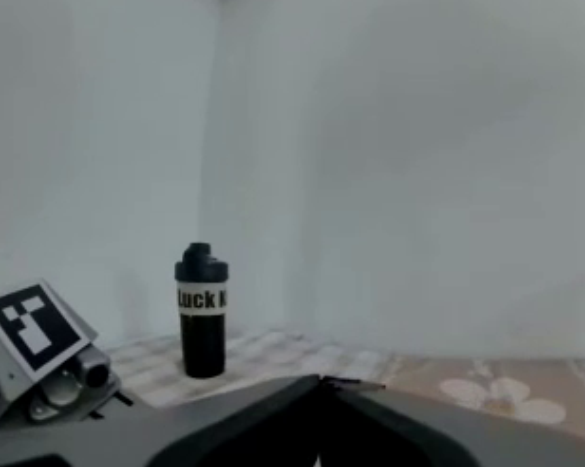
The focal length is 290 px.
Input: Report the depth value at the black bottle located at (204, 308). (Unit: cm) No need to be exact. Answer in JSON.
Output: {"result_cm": 43}
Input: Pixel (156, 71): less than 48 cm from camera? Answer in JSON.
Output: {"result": false}
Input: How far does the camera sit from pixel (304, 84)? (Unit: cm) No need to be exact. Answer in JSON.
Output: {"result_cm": 68}
